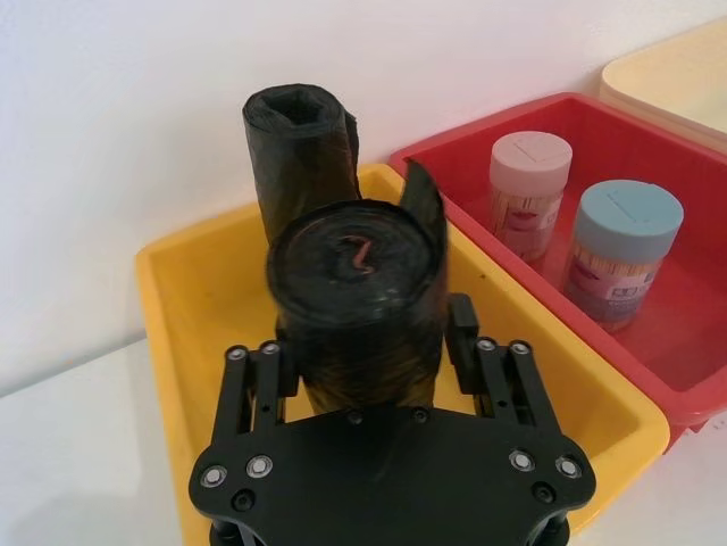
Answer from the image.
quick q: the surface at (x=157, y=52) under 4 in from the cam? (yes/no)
no
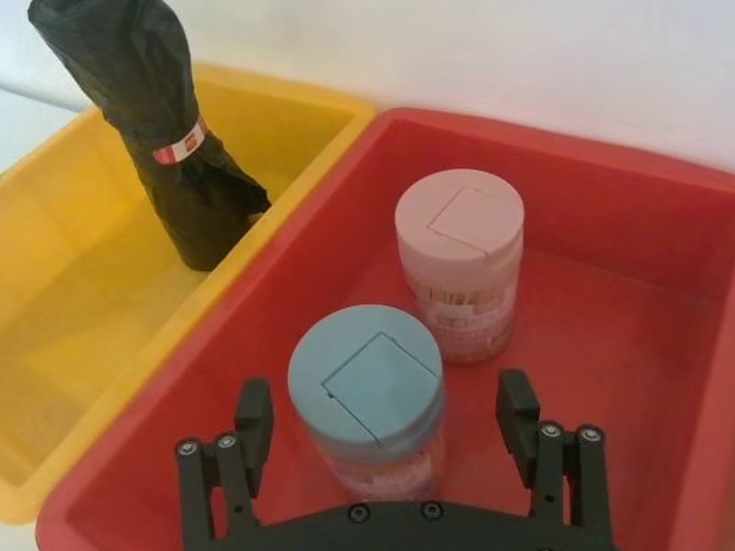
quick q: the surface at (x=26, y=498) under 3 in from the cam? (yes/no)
no
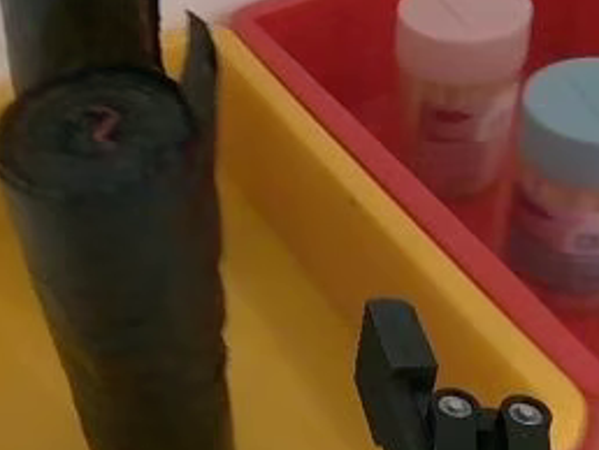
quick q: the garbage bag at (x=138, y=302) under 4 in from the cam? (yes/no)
no
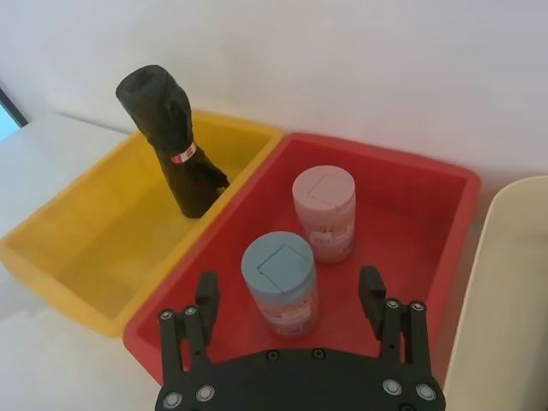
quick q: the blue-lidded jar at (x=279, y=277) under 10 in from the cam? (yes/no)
yes
